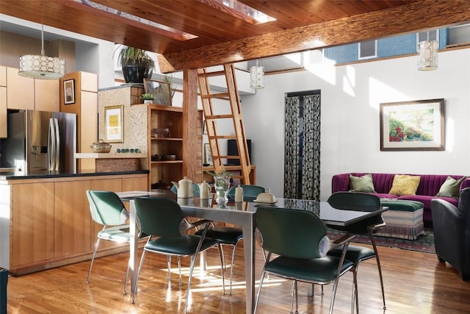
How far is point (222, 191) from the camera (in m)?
3.74
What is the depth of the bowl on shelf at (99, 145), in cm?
530.9
